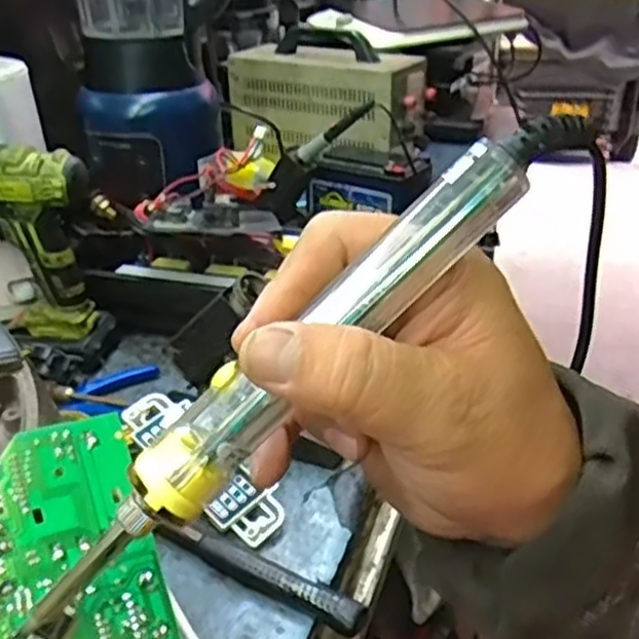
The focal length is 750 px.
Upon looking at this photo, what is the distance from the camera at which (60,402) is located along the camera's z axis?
69.3cm

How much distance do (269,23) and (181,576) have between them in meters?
1.10

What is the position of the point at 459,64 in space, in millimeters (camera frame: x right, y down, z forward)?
(282, -513, 1526)

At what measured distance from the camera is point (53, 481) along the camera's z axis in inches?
10.88

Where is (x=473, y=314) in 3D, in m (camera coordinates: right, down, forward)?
(0.047, -0.001, 0.231)

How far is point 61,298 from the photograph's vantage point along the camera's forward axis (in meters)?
0.74

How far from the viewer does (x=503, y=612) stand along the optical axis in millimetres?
244

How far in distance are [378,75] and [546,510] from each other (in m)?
0.96

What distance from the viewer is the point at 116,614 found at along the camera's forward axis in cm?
26.3

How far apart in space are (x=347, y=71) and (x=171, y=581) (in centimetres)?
83.4

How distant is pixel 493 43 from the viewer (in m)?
1.58

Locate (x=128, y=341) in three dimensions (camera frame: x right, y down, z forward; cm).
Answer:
(-20.7, 2.4, 81.6)

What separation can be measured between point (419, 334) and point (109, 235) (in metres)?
0.69

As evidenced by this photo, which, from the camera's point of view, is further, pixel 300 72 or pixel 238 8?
pixel 238 8

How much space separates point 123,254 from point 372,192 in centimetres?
34.5

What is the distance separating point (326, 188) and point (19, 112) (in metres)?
0.41

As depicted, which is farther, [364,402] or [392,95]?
[392,95]

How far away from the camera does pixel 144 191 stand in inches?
37.71

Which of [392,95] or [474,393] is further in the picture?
[392,95]

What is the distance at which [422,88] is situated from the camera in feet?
3.80

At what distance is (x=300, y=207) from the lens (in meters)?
1.08

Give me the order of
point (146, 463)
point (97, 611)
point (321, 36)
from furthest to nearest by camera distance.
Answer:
1. point (321, 36)
2. point (97, 611)
3. point (146, 463)

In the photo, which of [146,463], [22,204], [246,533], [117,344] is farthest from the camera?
[117,344]
